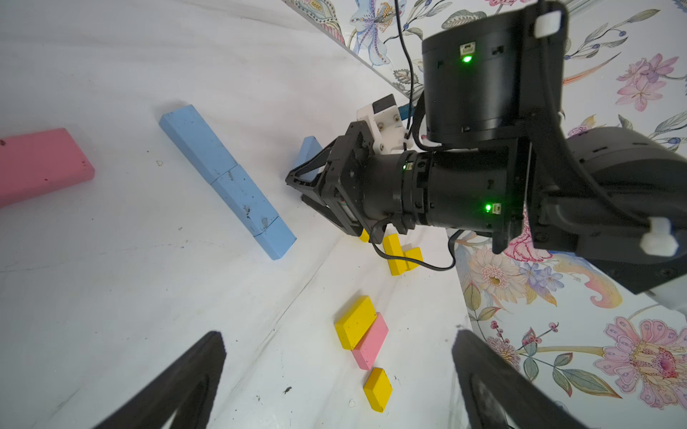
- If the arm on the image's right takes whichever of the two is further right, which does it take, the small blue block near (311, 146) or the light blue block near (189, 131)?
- The small blue block.
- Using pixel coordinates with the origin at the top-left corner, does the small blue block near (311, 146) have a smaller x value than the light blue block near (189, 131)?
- No.
